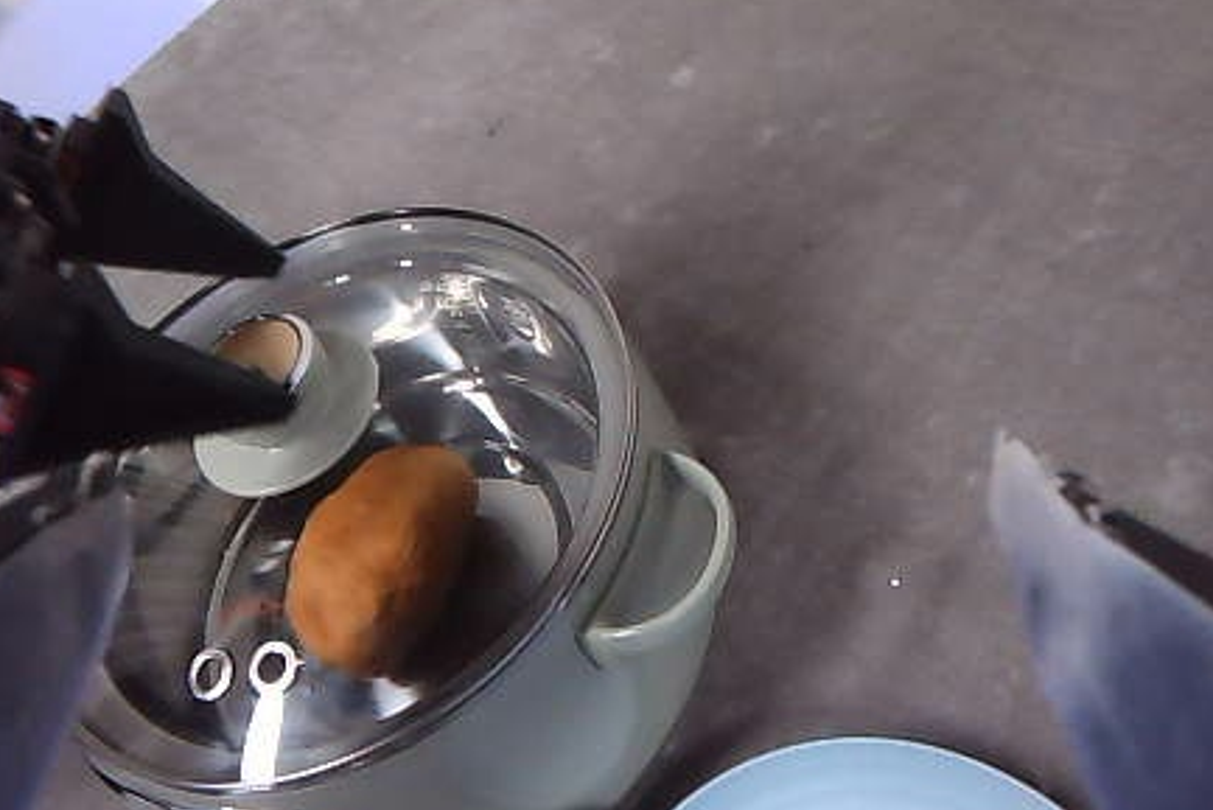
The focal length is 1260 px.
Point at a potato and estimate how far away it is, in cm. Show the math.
Position in the image: (379, 547)
Opposite edges: (335, 664), (422, 445)
Apparent size = √((422 - 335)² + (664 - 445)²) = 236 px
Real size ≈ 8.9 cm
Distance from the camera = focal length · real size / apparent size = 1260 · 8.9 / 236 = 47.5 cm
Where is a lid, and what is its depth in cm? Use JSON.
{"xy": [486, 329], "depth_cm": 53.5}
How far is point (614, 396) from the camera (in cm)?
44.4
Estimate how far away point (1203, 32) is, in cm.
64.5
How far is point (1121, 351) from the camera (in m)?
0.543
